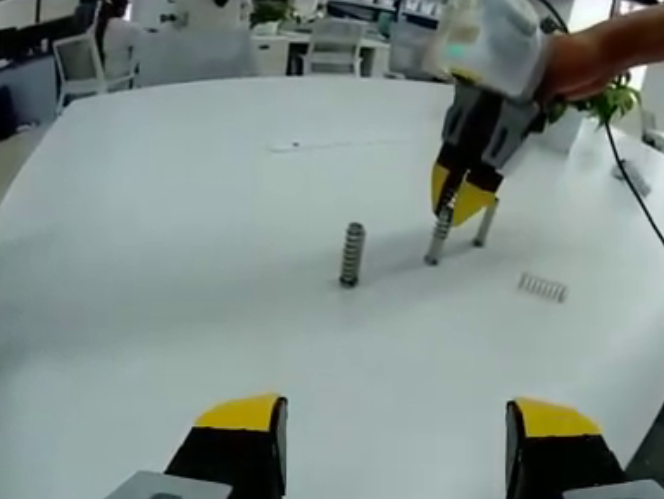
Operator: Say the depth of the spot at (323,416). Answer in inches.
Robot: approx. 8.5 in
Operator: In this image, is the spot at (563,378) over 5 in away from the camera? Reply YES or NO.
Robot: YES
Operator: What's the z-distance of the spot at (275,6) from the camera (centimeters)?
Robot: approx. 295.5 cm
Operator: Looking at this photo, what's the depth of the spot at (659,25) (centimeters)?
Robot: approx. 16.4 cm
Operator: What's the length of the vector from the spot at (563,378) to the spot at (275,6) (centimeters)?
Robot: approx. 374.0 cm
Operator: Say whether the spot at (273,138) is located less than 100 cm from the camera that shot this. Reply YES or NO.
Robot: YES
